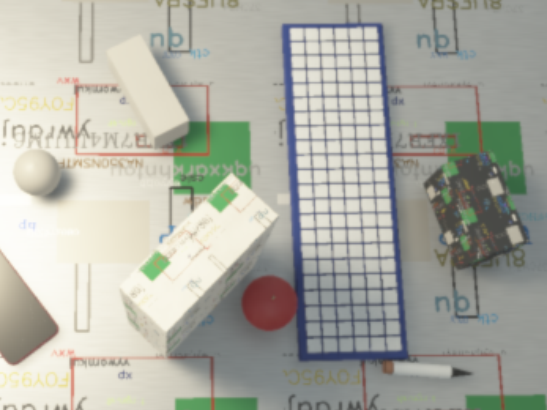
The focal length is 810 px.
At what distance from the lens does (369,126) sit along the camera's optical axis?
1.050 meters

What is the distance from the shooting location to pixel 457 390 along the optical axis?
98.2 cm

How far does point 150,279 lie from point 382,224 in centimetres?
36.6

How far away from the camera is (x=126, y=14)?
42.04 inches

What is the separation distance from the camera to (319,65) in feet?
3.486

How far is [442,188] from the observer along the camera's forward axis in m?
1.002

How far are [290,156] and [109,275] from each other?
0.268 meters

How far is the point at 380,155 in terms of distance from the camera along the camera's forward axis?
40.86 inches

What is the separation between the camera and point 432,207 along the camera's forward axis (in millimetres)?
1043

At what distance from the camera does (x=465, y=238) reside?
38.45 inches

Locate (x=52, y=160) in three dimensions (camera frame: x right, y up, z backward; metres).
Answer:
(-0.262, 0.054, -0.952)

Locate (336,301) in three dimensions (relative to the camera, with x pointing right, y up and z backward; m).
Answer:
(0.075, -0.117, -0.979)

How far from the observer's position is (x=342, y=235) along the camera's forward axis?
1.001 m

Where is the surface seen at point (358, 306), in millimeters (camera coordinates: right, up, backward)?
(101, -122, -978)
